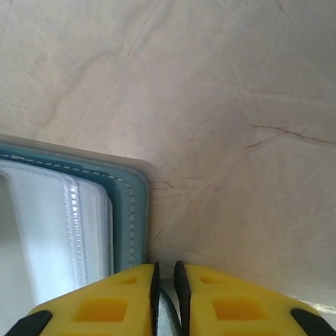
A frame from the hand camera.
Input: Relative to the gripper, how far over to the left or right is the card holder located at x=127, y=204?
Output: left 12 mm
